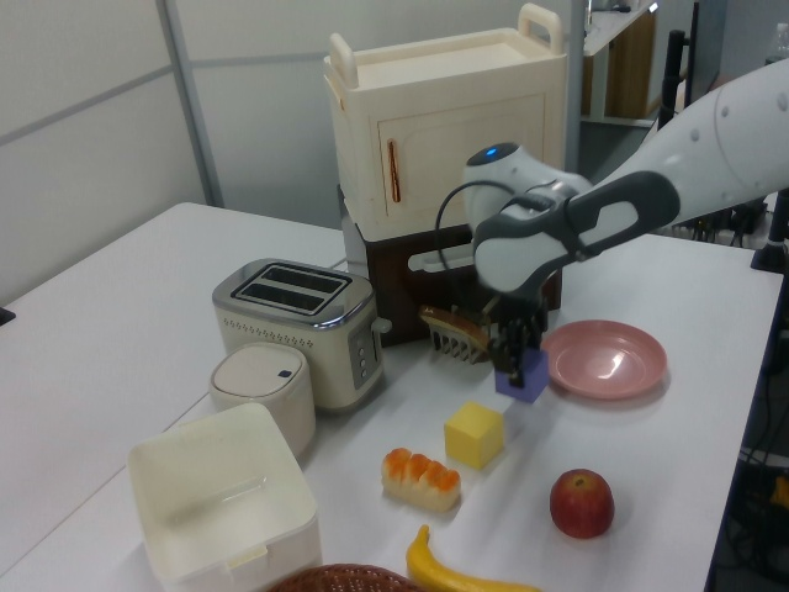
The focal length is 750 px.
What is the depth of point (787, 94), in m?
0.61
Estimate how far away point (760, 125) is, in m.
0.63
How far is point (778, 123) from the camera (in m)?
0.62
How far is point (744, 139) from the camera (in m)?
0.64
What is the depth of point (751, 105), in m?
0.64
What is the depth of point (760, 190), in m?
0.67
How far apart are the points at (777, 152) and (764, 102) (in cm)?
4.2
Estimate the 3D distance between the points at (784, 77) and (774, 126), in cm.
4.1
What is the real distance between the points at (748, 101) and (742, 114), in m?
0.01
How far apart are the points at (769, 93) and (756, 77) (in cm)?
3.0
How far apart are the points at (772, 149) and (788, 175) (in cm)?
3.2
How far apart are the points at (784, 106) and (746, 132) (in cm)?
3.6
